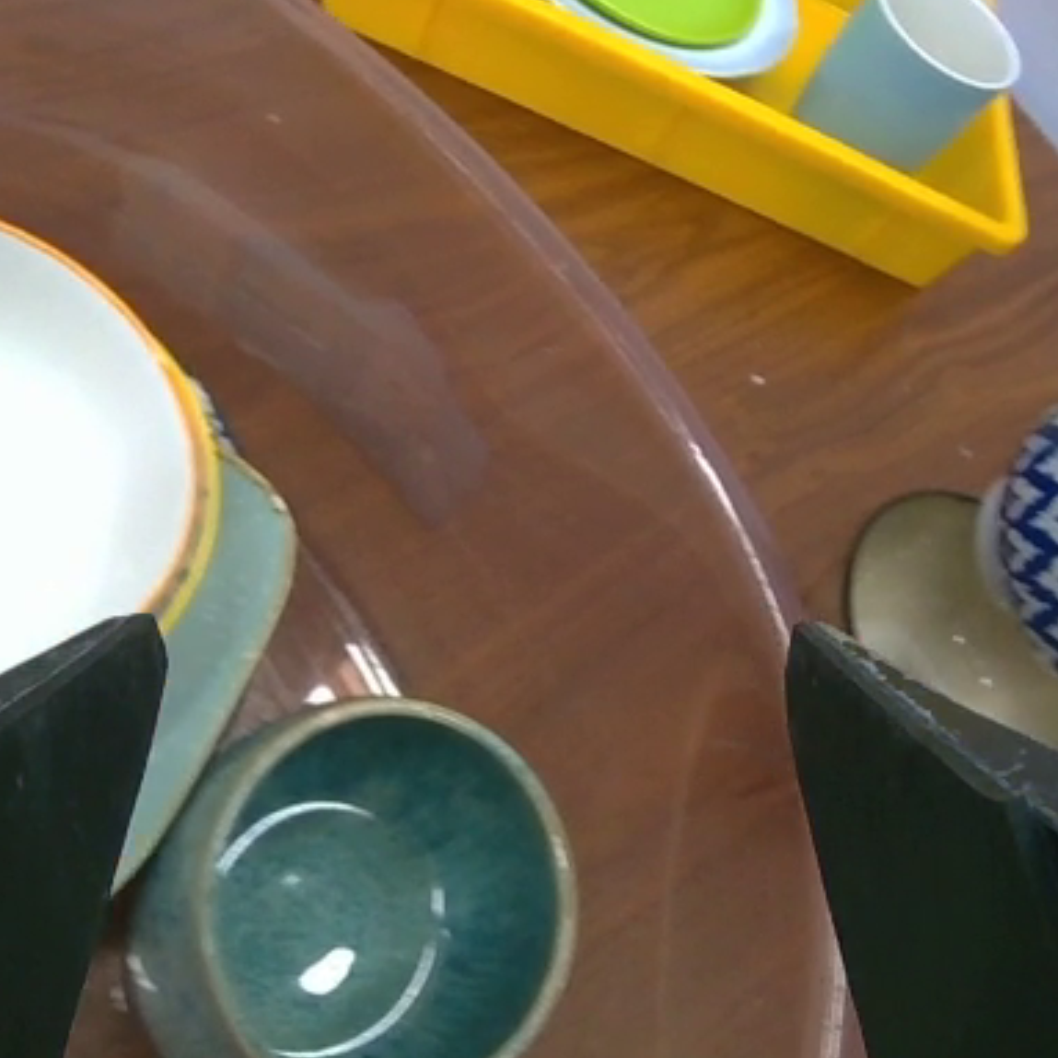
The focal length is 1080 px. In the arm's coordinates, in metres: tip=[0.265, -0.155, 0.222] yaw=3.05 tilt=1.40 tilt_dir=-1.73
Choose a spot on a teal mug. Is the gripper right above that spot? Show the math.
Teal mug: at (354, 926)
Going straight down, the gripper lands at: (254, 894)
Offset right in the image ≈ 0.030 m
Offset up in the image ≈ -0.007 m
Image right, in the arm's axes = (cos(yaw), sin(yaw)) = (cos(3.05), sin(3.05)) = (-0.996, 0.091)
Image up, in the arm's axes = (-sin(yaw), cos(yaw)) = (-0.091, -0.996)
Move = offset right · image right + offset up · image up = 0.030 · (-0.996, 0.091) + (-0.007) · (-0.091, -0.996) = (-0.029, 0.010) m
New position = tip + move = (0.265, -0.155) + (-0.029, 0.010) = (0.236, -0.145) m
Distance to move = √((-0.029)² + 0.010²) = 0.031 m
Lined up (within 0.02 m)? 0.031 ≥ 0.02, so no
